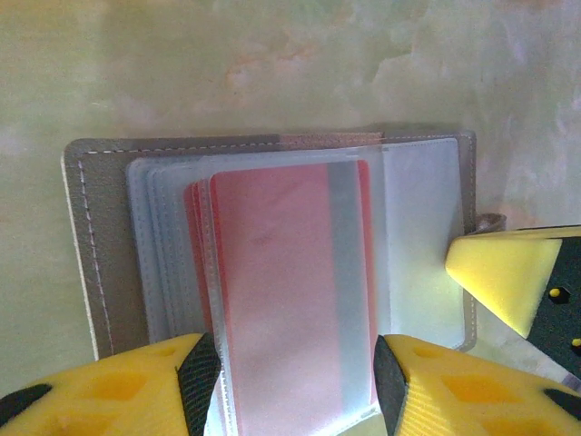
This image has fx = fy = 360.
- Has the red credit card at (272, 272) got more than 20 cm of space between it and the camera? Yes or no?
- no
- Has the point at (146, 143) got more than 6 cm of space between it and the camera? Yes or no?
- yes
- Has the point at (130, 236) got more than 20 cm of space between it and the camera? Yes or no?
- no
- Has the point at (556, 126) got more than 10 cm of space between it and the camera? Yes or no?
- yes
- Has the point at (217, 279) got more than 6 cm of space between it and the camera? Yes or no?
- yes
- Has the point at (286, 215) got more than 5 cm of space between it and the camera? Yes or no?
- yes
